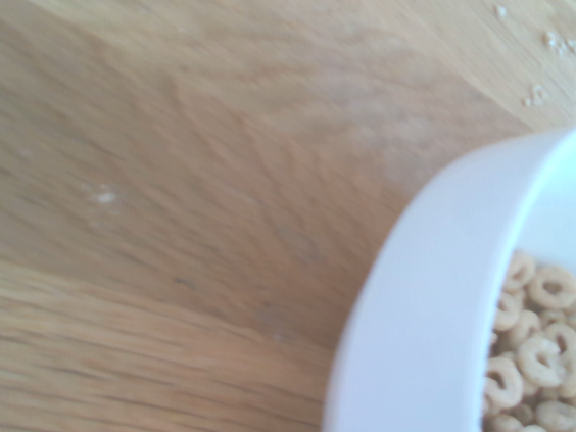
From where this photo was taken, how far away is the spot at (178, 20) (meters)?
I'd estimate 0.141 meters.

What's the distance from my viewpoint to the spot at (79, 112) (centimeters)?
It's 12.4 centimeters away.

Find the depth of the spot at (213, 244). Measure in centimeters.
Roughly 13.9 centimeters.

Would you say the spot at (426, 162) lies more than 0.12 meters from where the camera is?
yes

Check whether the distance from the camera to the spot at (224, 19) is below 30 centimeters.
yes

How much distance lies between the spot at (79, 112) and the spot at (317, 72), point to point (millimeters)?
66 millimeters or so.

